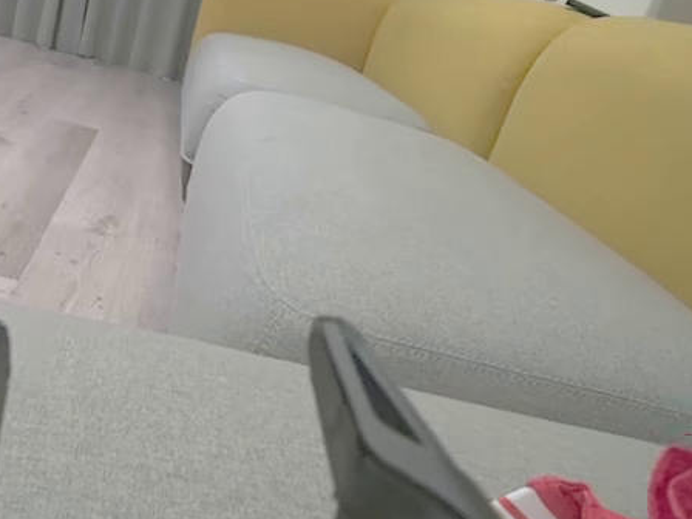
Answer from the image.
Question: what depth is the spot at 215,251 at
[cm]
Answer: 80.1

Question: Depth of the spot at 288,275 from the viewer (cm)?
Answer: 66.3

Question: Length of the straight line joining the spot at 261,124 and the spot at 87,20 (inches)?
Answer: 102.0

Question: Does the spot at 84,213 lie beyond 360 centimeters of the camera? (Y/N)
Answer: N

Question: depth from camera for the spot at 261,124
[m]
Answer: 1.225

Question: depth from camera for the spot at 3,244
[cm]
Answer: 128.1

